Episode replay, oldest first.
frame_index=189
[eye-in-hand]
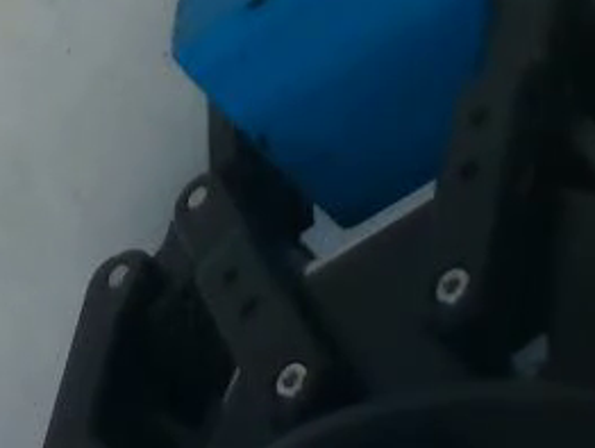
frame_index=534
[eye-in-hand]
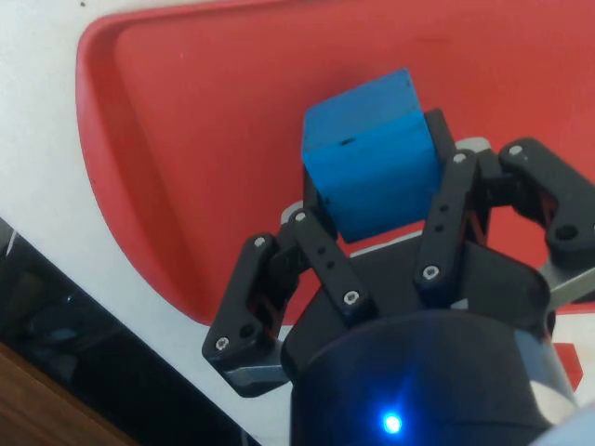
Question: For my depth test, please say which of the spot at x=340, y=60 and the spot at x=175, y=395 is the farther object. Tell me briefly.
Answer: the spot at x=175, y=395

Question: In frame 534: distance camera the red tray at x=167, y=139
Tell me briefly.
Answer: Somewhere near 0.354 metres.

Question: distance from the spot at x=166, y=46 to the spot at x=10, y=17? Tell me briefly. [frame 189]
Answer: Roughly 0.033 metres in a straight line.

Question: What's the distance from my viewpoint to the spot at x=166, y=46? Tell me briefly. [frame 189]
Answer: 0.282 metres from the camera.

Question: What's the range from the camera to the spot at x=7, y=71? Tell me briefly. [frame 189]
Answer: 0.284 metres.

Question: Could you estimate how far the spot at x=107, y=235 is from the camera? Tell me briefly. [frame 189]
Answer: About 0.309 metres.

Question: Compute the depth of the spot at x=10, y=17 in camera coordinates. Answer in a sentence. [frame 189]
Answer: It's about 0.276 metres away.

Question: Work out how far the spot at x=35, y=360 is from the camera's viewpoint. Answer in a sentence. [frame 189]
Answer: I'd say 0.329 metres.

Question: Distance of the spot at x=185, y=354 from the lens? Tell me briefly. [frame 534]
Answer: Somewhere near 0.517 metres.

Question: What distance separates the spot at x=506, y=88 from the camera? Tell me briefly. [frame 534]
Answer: 0.314 metres.

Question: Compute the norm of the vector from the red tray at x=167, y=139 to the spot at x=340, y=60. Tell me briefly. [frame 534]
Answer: roughly 0.119 metres

